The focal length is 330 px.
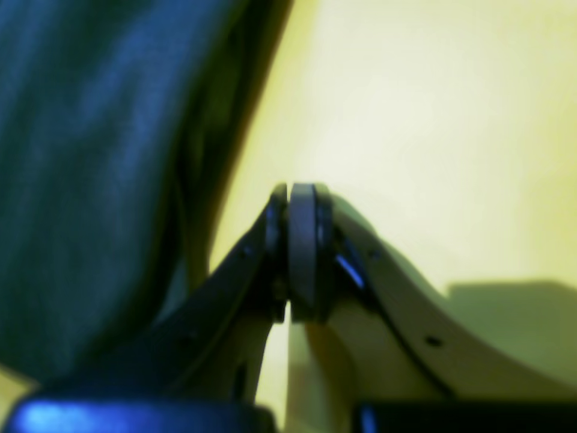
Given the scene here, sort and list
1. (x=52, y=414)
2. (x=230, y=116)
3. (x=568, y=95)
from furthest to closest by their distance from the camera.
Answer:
(x=230, y=116) > (x=568, y=95) > (x=52, y=414)

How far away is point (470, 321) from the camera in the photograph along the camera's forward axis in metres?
0.095

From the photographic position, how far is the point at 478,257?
96mm

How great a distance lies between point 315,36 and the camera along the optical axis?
124mm

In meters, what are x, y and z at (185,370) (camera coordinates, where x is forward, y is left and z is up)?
(0.051, 0.016, -0.024)

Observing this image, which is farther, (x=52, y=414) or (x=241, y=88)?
(x=241, y=88)

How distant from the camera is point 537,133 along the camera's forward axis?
9.3 cm

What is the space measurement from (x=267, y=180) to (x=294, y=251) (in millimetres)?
43

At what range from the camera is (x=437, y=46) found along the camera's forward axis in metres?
0.106

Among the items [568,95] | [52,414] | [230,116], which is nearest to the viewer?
[52,414]

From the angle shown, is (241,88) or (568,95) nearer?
(568,95)

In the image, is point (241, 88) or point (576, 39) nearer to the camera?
point (576, 39)

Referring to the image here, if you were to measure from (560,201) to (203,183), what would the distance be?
11.7cm

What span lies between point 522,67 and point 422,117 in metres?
0.032

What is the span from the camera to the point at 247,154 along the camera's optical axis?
0.128m

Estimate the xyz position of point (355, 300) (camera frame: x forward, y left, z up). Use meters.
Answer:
(0.080, -0.017, -0.021)

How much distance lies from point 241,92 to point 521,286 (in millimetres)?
115

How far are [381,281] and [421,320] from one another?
0.013 meters

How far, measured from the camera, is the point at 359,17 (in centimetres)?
11.8

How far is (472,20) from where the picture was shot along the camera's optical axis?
10.3cm

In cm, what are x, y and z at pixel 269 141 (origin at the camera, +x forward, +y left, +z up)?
(12.7, 0.7, 2.9)

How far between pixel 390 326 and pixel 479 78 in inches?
3.36

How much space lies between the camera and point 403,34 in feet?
0.364
